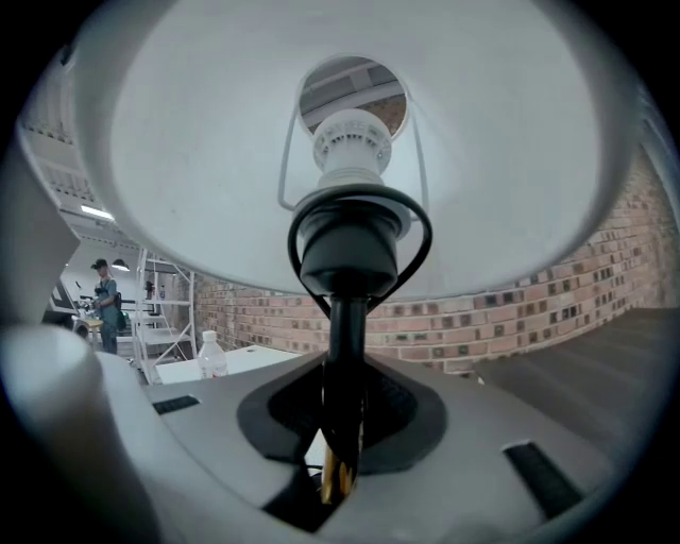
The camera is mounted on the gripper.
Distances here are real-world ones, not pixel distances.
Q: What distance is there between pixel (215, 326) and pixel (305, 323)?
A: 106.8cm
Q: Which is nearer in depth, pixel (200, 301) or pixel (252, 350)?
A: pixel (252, 350)
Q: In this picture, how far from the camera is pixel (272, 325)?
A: 88.0cm
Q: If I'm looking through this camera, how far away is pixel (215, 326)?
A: 118.1cm
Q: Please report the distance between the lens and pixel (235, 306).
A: 106.0cm
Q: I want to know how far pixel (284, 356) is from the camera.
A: 74.1cm
